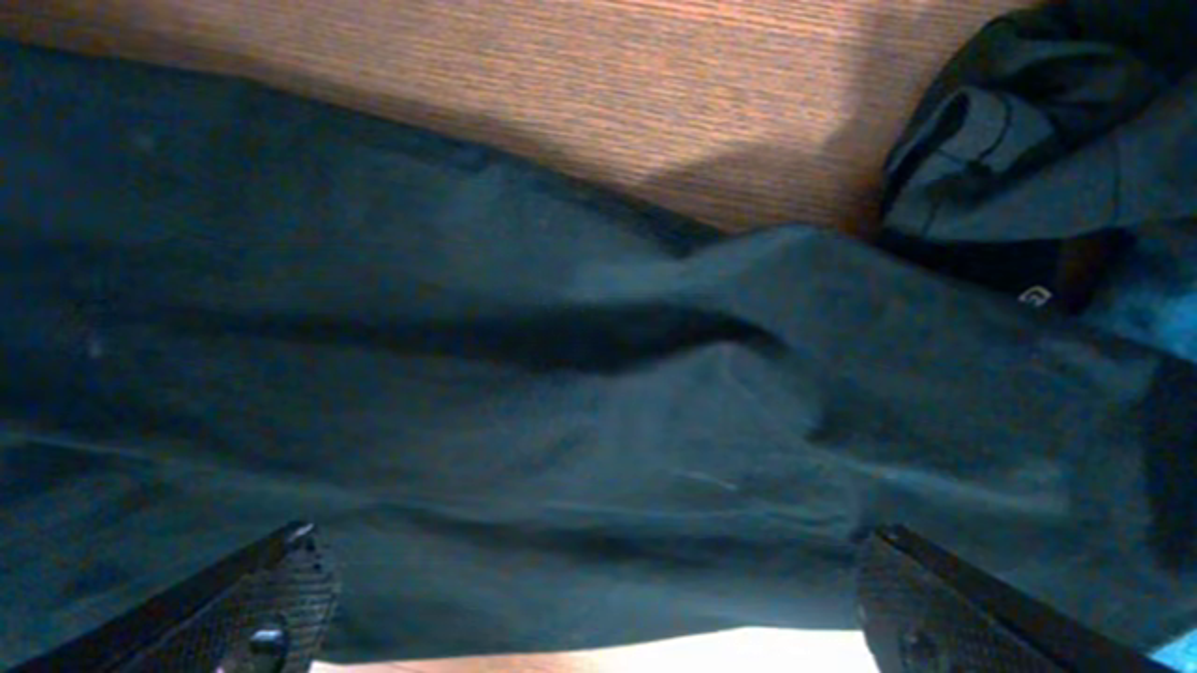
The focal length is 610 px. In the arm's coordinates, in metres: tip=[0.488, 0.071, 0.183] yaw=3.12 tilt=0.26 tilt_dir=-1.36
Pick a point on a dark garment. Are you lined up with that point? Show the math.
Dark garment: at (595, 410)
Spot straight below the gripper: (619, 341)
Offset right in the image ≈ -0.011 m
Offset up in the image ≈ -0.034 m
Image right, in the arm's axes = (cos(yaw), sin(yaw)) = (cos(3.12), sin(3.12)) = (-1.000, 0.022)
Image up, in the arm's axes = (-sin(yaw), cos(yaw)) = (-0.022, -1.000)
Move = offset right × image right + offset up × image up = -0.011 × (-1.000, 0.022) + (-0.034) × (-0.022, -1.000) = (0.012, 0.034) m
Goal = tip + move = (0.488, 0.071) + (0.012, 0.034) = (0.500, 0.105) m
Length of the move = √(0.012² + 0.034²) = 0.036 m
Lined up (within 0.02 m)? 0.036 ≥ 0.02, so no
